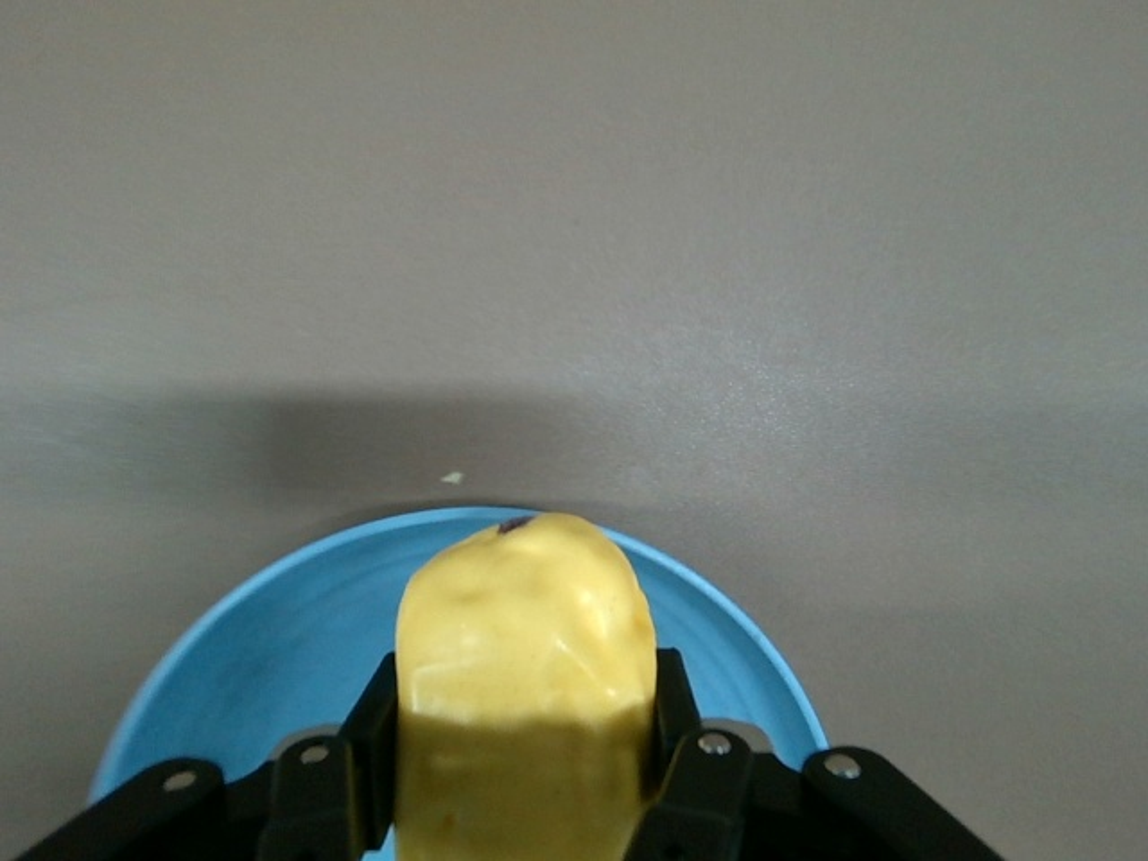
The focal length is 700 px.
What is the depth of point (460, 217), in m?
0.199
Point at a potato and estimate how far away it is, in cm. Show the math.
Position in the image: (526, 691)
Edge pixels: (397, 687), (655, 687)
Apparent size = 655 - 397 = 258 px
Real size ≈ 4.8 cm
Depth = focal length * real size / apparent size = 700 * 4.8 / 258 = 13.0 cm
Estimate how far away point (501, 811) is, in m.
0.121
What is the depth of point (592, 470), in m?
0.203
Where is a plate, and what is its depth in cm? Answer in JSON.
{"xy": [287, 646], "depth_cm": 19.2}
